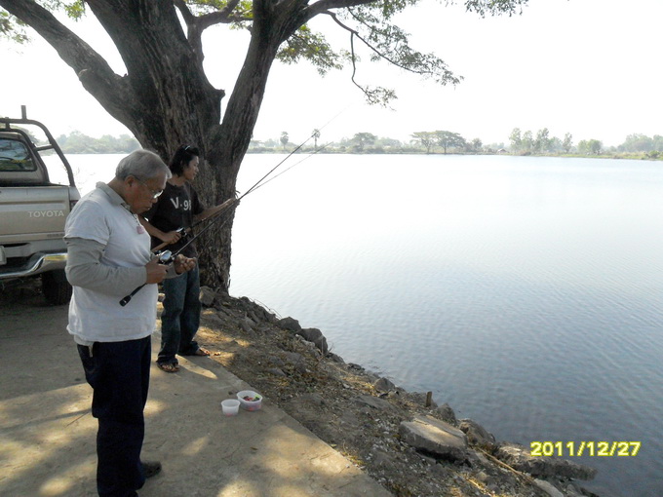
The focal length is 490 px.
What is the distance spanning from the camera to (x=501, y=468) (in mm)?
3928

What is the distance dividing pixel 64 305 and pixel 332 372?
3.01 metres

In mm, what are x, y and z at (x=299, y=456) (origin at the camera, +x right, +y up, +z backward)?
(-184, -1207, -2830)

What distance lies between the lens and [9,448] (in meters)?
2.75

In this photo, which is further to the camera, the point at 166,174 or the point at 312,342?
the point at 312,342

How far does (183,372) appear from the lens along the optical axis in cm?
384

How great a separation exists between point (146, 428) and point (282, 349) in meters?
2.30

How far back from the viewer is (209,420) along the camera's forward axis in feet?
10.4

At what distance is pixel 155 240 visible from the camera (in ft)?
12.5

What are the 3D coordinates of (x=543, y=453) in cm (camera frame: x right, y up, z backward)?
(244, -237, -562)

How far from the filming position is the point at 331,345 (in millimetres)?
8266

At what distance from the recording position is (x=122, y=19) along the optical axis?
537 cm

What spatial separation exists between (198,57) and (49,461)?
18.3 feet

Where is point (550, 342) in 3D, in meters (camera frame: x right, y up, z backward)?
(3.90, -1.67, -8.69)

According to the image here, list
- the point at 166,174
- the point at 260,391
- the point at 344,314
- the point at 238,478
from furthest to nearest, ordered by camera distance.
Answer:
the point at 344,314 > the point at 260,391 > the point at 238,478 > the point at 166,174

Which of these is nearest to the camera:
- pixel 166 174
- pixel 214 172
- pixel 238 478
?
pixel 166 174

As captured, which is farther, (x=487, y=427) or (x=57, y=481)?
(x=487, y=427)

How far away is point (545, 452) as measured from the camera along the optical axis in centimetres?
571

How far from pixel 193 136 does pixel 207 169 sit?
42 centimetres

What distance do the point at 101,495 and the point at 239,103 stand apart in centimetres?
506

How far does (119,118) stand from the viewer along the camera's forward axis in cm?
595

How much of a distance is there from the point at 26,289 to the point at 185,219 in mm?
3361
